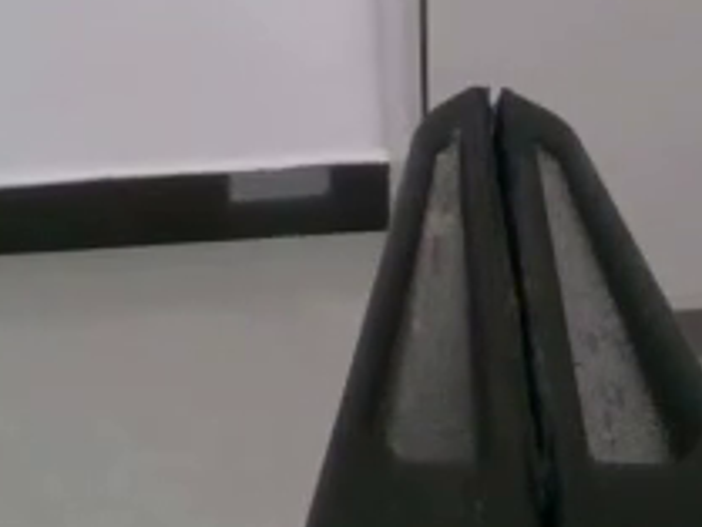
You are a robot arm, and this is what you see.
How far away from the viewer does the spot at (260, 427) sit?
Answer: 691 millimeters
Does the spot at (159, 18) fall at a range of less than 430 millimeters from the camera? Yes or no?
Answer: No
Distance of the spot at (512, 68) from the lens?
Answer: 484 millimeters
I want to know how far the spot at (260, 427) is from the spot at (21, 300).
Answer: 202 millimeters
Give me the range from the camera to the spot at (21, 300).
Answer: 768 millimeters
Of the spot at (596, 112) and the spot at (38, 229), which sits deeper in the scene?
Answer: The spot at (38, 229)
